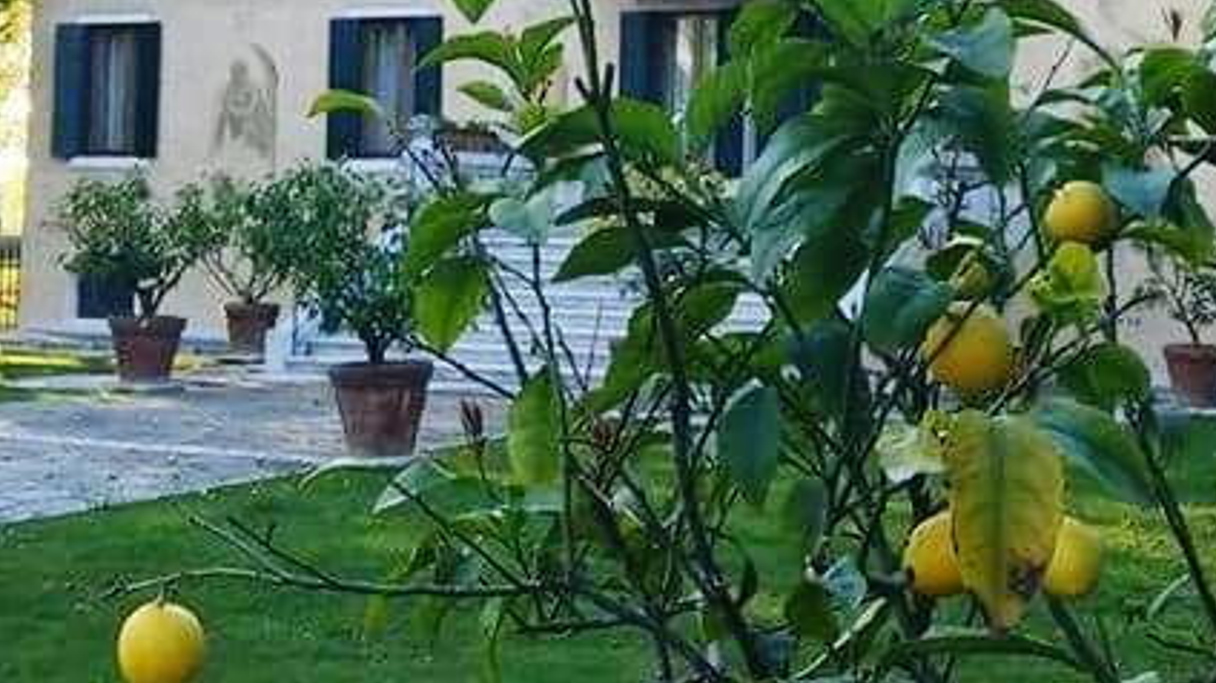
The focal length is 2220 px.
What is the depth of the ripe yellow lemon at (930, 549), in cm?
153.4
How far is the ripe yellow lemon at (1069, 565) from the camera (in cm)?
161.1
